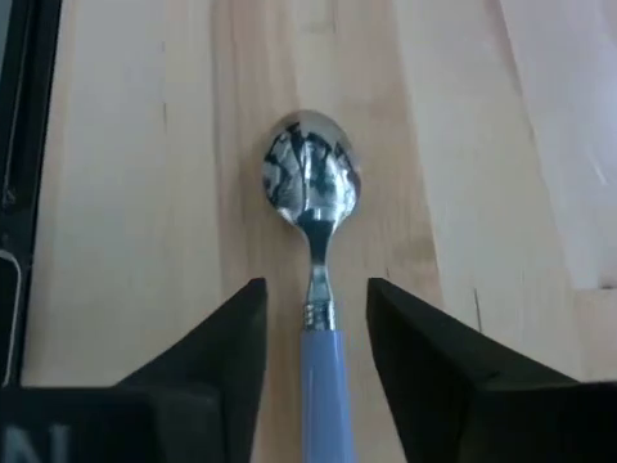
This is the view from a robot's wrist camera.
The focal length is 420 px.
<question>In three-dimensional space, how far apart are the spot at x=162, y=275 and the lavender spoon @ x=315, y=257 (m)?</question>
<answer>Roughly 0.052 m in a straight line.</answer>
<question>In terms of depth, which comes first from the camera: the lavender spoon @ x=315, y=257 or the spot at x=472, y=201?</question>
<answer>The lavender spoon @ x=315, y=257 is in front.</answer>
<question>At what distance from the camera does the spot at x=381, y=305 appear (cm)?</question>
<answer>Depth: 9.8 cm.</answer>
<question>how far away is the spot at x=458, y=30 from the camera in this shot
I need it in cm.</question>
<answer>Roughly 17.3 cm.</answer>
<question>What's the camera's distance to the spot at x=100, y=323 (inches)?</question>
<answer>Close to 5.2 in.</answer>
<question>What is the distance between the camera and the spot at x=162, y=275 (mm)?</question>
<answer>I'd estimate 138 mm.</answer>
